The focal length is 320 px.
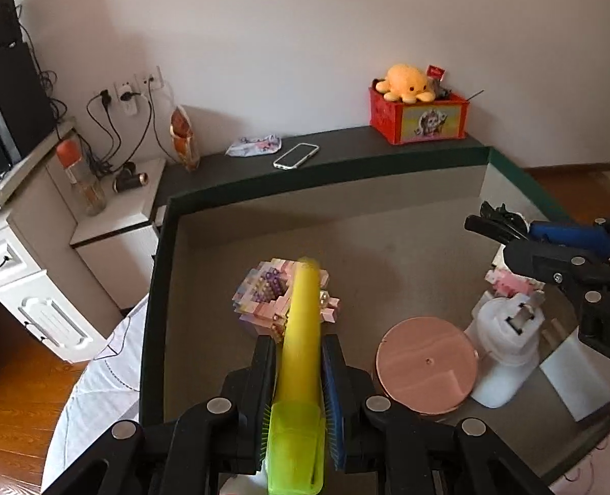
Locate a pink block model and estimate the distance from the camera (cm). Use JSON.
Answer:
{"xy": [264, 294], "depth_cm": 17.7}

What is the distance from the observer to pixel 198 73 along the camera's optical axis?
2.919 ft

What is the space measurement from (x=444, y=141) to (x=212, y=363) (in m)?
1.107

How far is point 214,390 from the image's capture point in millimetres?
156

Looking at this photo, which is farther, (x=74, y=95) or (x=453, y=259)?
(x=74, y=95)

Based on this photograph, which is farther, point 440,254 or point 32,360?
point 32,360

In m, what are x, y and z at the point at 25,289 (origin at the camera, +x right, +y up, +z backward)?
(-0.797, -0.106, -0.630)

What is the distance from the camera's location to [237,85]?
0.951m

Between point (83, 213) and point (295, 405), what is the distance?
1.043 meters

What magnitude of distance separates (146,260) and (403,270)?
87.1 cm

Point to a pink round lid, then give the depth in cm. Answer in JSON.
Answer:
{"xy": [426, 366], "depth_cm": 11.0}

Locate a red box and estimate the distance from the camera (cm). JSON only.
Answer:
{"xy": [418, 120], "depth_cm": 96.1}

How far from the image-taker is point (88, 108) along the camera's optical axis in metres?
0.831

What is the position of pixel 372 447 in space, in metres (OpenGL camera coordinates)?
(0.016, -0.047, -0.062)

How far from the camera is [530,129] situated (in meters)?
1.305

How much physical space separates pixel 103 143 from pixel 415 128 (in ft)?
3.605

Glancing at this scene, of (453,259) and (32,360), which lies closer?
(453,259)

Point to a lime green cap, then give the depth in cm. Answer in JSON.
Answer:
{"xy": [296, 451], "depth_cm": 7.9}

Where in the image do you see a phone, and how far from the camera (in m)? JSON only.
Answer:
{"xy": [297, 154], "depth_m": 0.992}

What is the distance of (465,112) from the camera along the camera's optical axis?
965 mm

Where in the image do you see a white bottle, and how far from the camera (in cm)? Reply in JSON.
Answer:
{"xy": [505, 352], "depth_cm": 11.2}

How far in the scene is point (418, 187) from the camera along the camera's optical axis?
9.74 inches

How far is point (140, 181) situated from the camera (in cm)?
89.2
